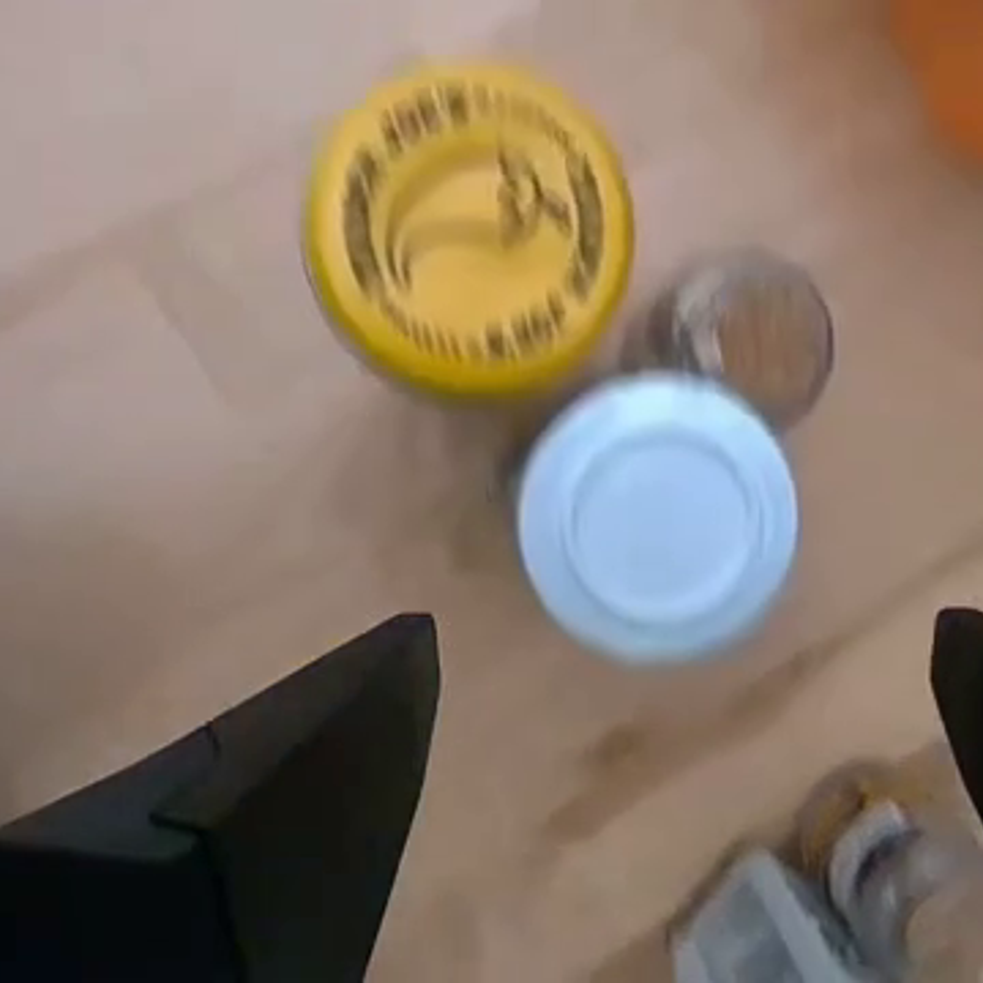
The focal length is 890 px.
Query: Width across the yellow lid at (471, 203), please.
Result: 4.7 centimetres
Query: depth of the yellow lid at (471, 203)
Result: 12.6 centimetres
